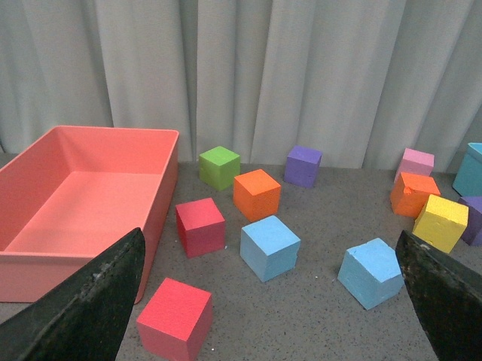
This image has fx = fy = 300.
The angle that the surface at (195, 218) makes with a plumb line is 88°.
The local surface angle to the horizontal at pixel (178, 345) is 90°.
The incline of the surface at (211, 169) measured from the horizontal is 90°.
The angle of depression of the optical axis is 32°.
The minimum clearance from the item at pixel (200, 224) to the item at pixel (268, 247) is 27 mm.
